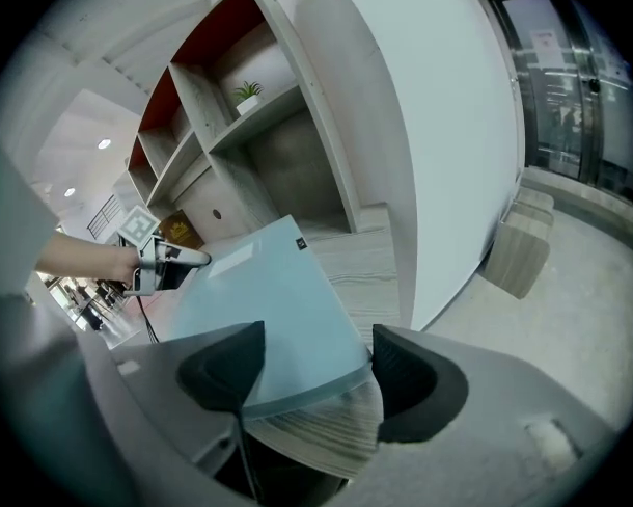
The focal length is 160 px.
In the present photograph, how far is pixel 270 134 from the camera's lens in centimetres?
32.7

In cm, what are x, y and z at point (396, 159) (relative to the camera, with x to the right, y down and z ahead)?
(15.4, -18.0, 25.4)

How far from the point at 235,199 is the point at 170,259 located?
0.19m

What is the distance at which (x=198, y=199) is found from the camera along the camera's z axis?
1.788ft

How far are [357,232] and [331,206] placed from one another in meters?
0.15

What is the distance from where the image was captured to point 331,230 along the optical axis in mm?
337

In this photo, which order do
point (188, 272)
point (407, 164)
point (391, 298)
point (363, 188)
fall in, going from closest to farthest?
1. point (391, 298)
2. point (407, 164)
3. point (188, 272)
4. point (363, 188)

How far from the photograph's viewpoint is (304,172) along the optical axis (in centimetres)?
37.3

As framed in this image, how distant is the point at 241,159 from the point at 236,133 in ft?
0.34

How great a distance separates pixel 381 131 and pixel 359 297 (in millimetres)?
301

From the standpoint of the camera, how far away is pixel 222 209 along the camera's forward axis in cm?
54.3

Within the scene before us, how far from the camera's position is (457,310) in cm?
66.2

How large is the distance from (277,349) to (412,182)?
1.083ft

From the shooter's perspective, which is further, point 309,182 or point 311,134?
point 309,182

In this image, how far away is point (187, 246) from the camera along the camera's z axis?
646 millimetres

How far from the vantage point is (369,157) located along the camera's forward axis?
307 mm

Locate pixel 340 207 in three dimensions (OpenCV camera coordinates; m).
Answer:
(0.065, -0.123, 0.406)

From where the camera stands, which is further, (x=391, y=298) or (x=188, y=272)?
(x=188, y=272)

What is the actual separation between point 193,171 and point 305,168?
1.440 feet

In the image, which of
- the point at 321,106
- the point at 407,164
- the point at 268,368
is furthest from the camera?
the point at 407,164

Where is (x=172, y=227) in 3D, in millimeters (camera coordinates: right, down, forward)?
(-676, -122, 581)

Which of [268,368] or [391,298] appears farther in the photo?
[391,298]

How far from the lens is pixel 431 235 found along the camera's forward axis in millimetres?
341
